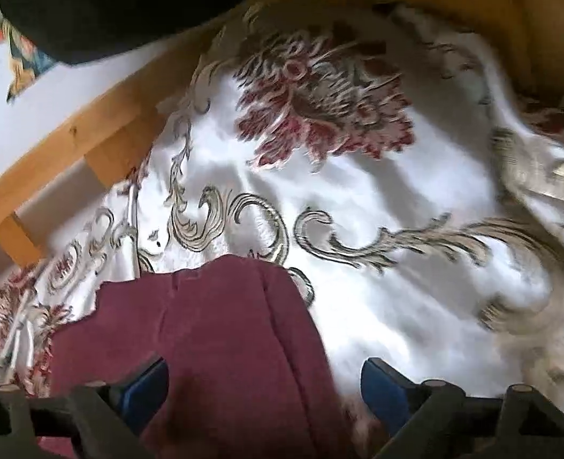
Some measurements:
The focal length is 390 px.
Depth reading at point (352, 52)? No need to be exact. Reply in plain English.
The camera is 30cm from point (352, 52).
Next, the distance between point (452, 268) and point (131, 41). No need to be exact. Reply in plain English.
approx 29cm
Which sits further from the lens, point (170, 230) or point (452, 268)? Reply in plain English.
Point (170, 230) is further away.
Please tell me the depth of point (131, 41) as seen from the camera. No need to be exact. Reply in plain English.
About 28cm from the camera.
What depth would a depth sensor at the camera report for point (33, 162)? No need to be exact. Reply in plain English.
47cm, roughly.
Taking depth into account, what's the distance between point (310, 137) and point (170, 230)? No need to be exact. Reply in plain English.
Roughly 15cm in a straight line.
